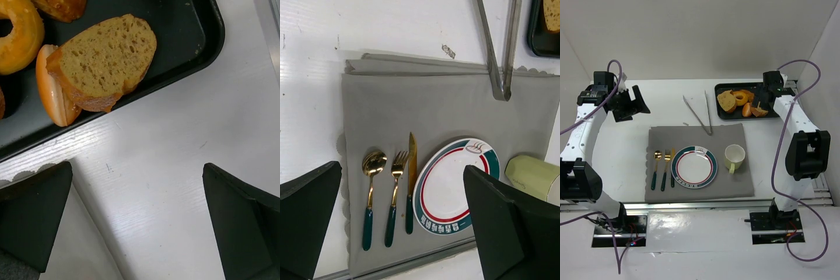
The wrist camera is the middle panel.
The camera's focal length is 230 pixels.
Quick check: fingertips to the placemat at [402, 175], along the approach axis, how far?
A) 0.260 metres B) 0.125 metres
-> B
